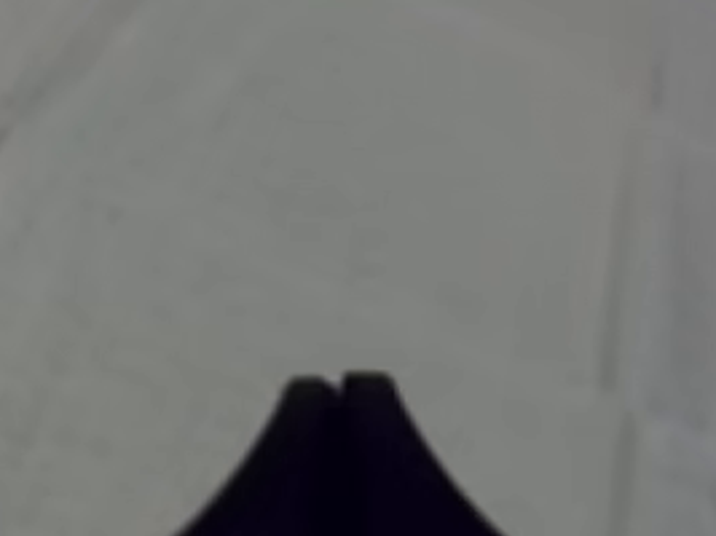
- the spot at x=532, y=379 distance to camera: 342 mm
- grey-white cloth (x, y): x=524, y=127
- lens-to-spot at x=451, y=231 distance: 376 mm
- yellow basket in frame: false
